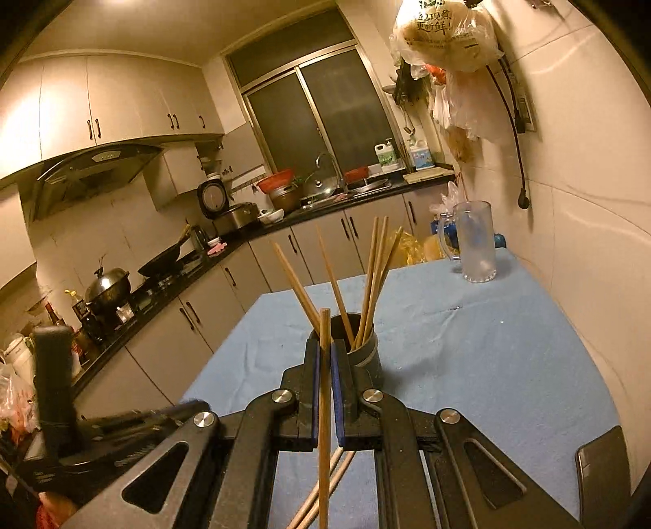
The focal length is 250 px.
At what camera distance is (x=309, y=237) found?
160.5cm

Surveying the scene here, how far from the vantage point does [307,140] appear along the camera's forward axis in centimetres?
187.2

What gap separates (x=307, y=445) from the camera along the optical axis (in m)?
0.066

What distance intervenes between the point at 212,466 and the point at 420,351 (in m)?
0.351

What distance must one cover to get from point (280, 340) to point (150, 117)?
168.5 cm

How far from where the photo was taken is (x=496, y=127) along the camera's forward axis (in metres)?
0.420

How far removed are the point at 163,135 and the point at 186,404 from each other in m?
1.760

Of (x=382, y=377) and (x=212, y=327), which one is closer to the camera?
(x=382, y=377)

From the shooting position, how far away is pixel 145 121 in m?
1.042

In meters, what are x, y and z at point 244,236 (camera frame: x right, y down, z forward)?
(-0.542, -0.314, 1.693)

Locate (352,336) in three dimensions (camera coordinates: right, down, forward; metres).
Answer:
(0.041, 0.072, 0.320)

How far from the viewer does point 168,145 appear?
134.2cm

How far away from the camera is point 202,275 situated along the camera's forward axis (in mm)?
1263

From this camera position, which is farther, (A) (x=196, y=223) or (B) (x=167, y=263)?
(A) (x=196, y=223)

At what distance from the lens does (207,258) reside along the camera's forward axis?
4.872ft

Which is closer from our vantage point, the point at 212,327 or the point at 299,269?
the point at 212,327

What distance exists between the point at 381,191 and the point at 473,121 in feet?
2.978
